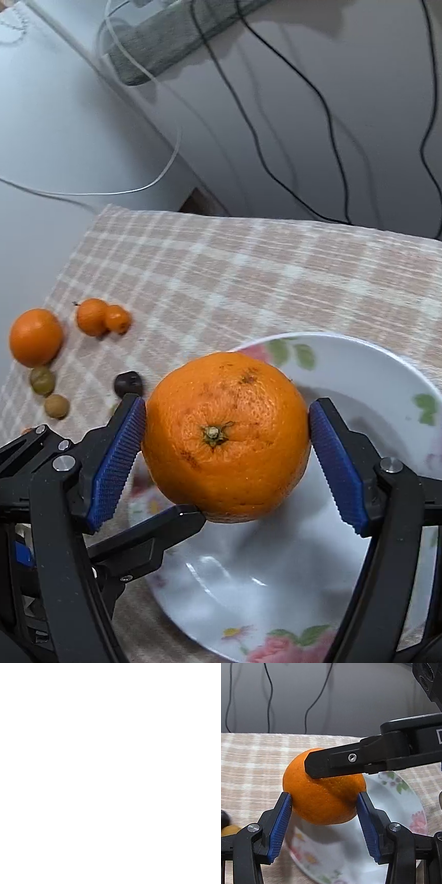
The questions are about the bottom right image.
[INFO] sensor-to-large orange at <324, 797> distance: 11.6 centimetres
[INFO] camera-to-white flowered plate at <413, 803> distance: 20.2 centimetres
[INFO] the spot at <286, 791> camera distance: 12.7 centimetres
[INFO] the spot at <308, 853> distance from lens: 13.7 centimetres
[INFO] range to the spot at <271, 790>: 19.9 centimetres
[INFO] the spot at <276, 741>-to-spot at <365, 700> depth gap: 19.5 centimetres
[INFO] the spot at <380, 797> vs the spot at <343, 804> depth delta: 10.0 centimetres
